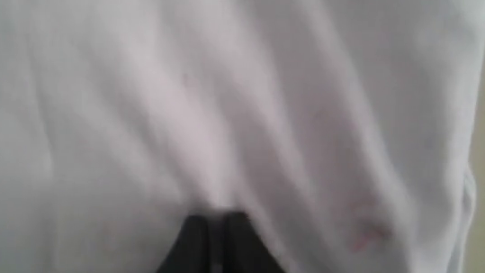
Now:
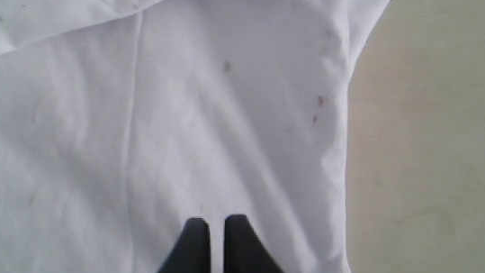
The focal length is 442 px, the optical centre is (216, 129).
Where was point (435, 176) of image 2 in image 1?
out of view
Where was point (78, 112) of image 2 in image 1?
out of view
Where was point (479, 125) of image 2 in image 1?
out of view
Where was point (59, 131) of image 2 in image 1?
out of view
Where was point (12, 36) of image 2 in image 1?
out of view
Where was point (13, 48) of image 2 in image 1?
out of view
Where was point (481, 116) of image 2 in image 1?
out of view
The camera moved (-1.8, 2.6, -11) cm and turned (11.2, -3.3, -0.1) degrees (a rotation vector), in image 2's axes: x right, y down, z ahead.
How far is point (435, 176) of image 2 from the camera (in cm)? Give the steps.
Same point in image 1: out of view, so can't triangulate
Depth ≈ 21.6 cm
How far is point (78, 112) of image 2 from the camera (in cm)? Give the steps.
Same point in image 1: out of view, so can't triangulate
Depth ≈ 24.2 cm
